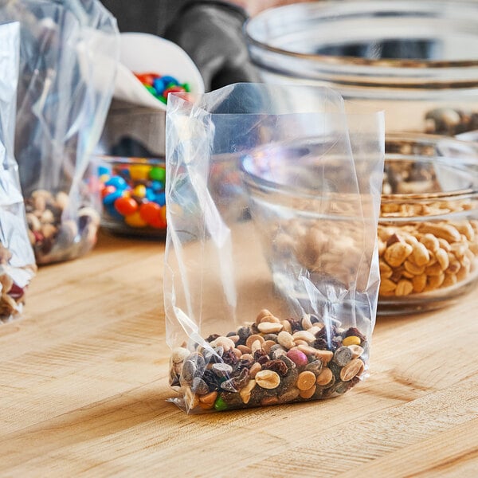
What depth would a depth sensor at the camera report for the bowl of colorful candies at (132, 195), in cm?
109.6 cm
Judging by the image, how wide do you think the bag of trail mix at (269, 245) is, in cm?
12.4 cm
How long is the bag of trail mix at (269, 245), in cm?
19.1 cm
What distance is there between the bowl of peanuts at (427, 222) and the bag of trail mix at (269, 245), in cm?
13.7 cm
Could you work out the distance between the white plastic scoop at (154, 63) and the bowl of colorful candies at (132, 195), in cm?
10.6 cm
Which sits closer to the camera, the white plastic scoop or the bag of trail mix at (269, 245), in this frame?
the bag of trail mix
